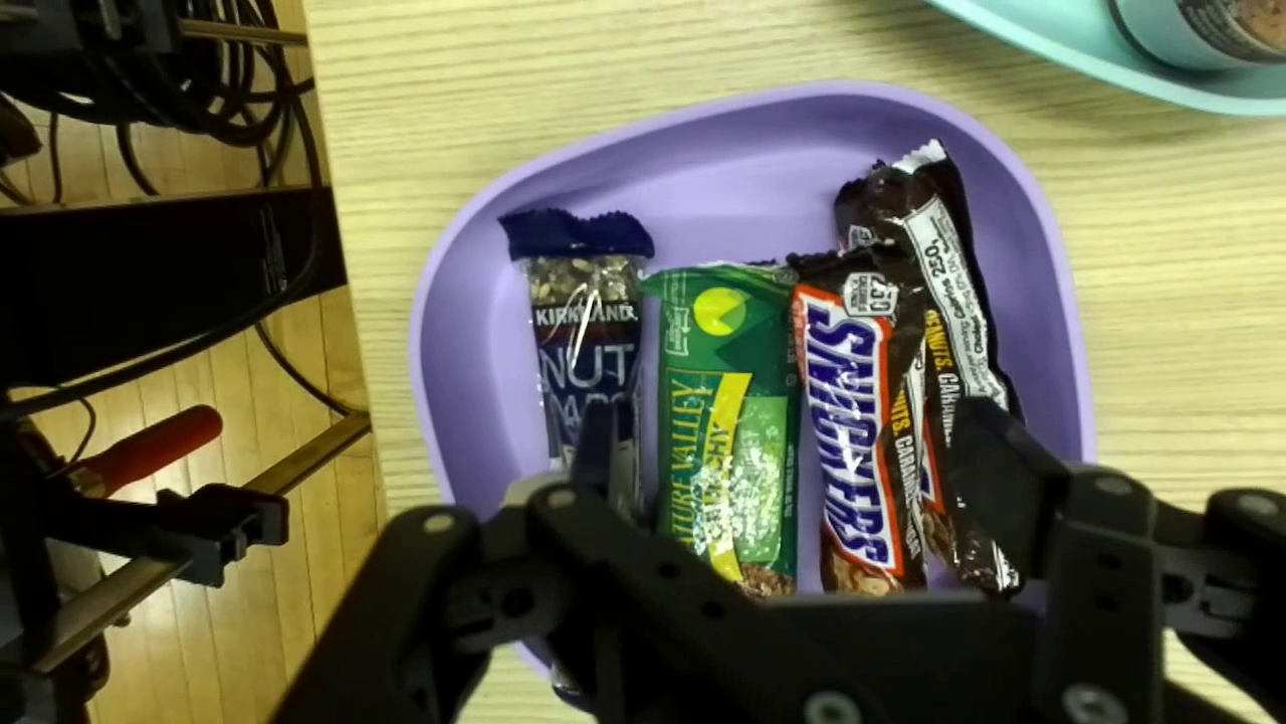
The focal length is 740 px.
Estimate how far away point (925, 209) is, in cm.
18.8
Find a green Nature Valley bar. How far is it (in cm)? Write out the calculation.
Position in the image: (718, 332)
Endpoints: (657, 434), (798, 427)
Span in the image = sqrt((798 - 657)^2 + (434 - 427)^2) = 141 px
True span ≈ 4.0 cm
Distance from the camera = focal length * true span / span in the image = 740 * 4.0 / 141 = 21.0 cm
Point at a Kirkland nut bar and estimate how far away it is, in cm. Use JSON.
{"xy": [588, 353], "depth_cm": 21.3}
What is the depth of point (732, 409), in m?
0.208
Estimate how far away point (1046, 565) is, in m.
0.132
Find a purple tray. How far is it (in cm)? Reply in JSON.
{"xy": [774, 191], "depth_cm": 21.6}
